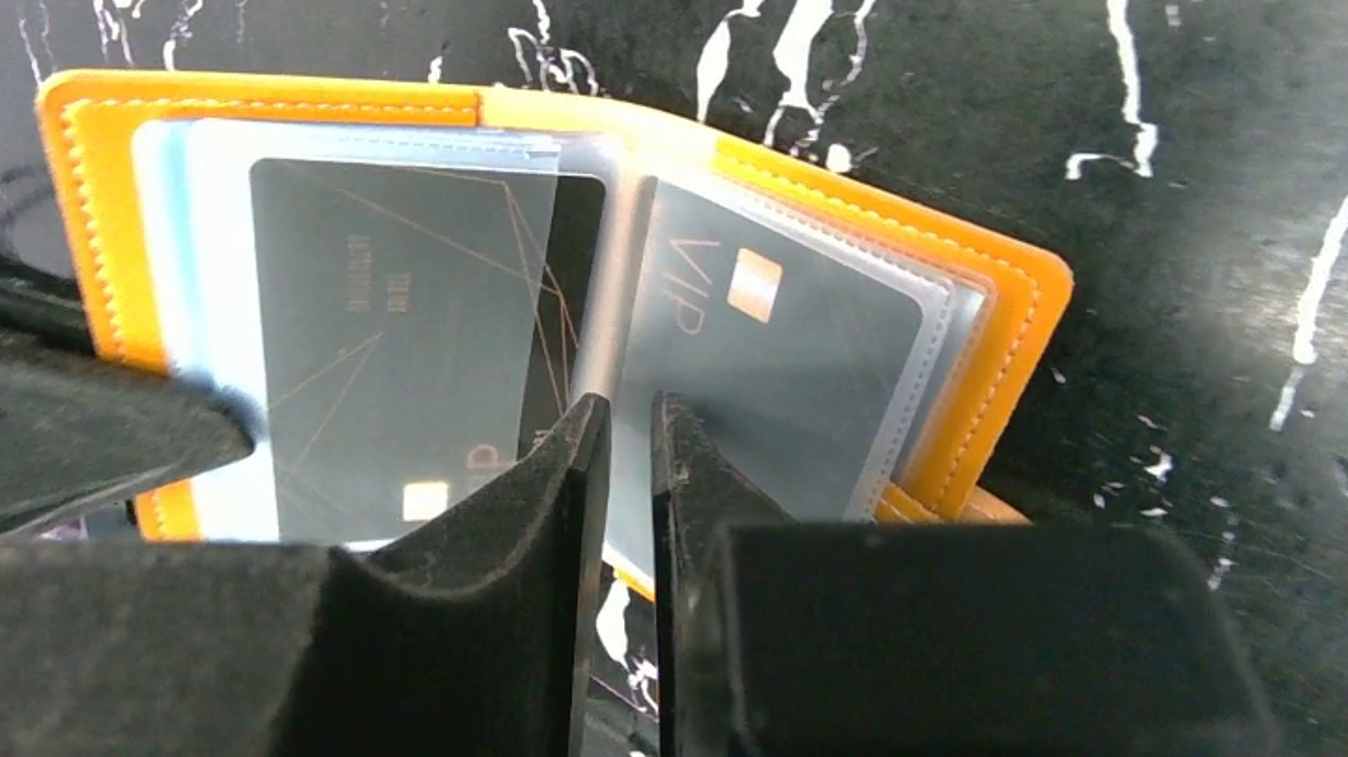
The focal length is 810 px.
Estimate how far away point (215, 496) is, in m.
0.147
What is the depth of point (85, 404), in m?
0.127
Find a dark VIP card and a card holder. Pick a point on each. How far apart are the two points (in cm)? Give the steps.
Dark VIP card: pixel (421, 313), depth ≈ 13.9 cm
Card holder: pixel (98, 103), depth ≈ 11.1 cm
Difference in the image plane ≈ 4.7 cm
Depth difference = 13.9 − 11.1 = 2.8 cm
Distance = √(difference in the image plane² + depth difference²) = √(4.7² + 2.8²) = 5.5 cm
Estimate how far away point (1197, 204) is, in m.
0.106
